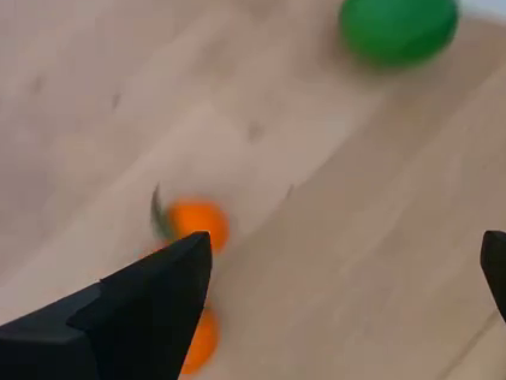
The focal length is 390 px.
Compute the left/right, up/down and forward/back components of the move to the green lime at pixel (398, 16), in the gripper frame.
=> Right 1.8in / up 2.7in / forward 6.9in.
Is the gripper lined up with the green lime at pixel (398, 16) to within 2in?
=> No.
